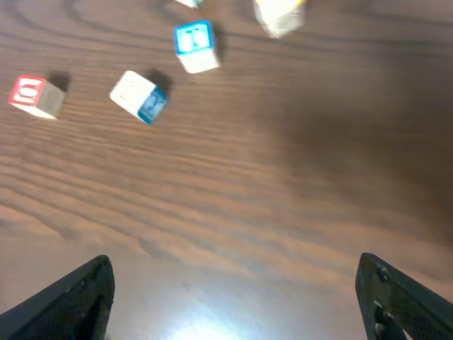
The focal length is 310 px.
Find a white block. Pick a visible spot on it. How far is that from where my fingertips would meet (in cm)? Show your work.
Where the fingertips would meet: pixel (228, 281), depth: about 9.5 cm
White block: pixel (192, 34), depth: about 26.3 cm
Ahead = object depth - fingertip depth = 26.3 - 9.5 = 16.8 cm
Right of the fingertips: about -3.1 cm
Down from the fingertips: about -15.0 cm
Total distance = sqrt(ahead^2 + right^2 + down^2) = sqrt(16.8^2 + (-3.1)^2 + (-15.0)^2) = 22.7 cm
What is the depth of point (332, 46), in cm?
26.9
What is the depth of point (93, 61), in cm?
31.6
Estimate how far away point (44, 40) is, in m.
0.336
